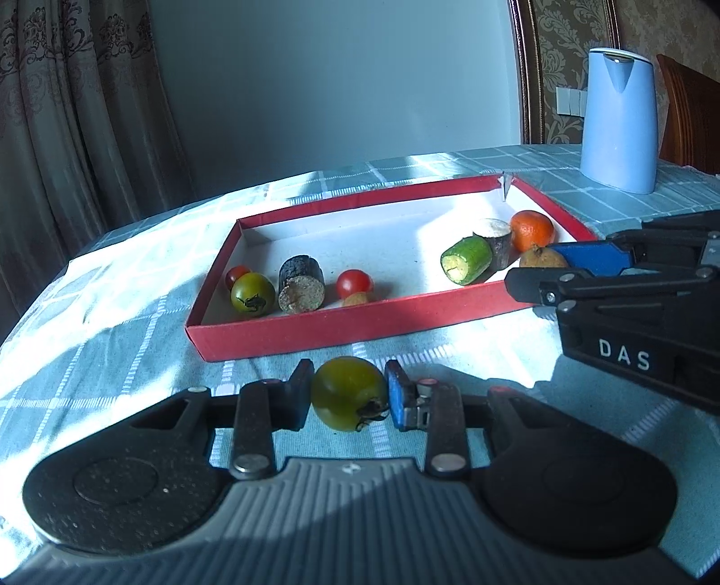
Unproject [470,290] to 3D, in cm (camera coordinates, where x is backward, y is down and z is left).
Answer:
(-19.6, 0.3, -7.4)

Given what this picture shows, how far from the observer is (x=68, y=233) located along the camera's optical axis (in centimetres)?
63.3

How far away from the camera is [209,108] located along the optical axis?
102.2cm

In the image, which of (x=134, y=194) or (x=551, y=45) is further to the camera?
(x=134, y=194)

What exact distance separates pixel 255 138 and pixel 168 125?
366 mm

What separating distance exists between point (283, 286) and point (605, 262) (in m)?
0.201

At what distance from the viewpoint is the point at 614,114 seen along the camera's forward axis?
1.127 ft

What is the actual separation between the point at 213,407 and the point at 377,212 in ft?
0.996

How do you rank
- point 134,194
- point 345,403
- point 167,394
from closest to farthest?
point 345,403 < point 167,394 < point 134,194

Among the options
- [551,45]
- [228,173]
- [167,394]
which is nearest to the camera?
[167,394]

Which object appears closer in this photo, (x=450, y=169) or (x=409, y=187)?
(x=409, y=187)

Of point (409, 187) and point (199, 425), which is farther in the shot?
point (409, 187)

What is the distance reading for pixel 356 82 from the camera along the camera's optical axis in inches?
37.15

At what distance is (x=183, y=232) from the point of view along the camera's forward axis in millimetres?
447

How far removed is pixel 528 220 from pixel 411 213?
138mm

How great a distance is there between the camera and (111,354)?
239mm

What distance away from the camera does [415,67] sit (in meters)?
0.887

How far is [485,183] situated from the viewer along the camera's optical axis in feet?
1.172

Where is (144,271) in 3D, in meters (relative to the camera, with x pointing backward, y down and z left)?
(-0.366, -0.018, 0.258)

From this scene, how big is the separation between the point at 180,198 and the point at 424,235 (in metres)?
1.157

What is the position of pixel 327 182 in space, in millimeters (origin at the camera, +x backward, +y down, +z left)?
(-529, -167, 37)

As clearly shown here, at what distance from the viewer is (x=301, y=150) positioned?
1.093 m

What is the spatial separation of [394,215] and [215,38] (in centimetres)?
107.4
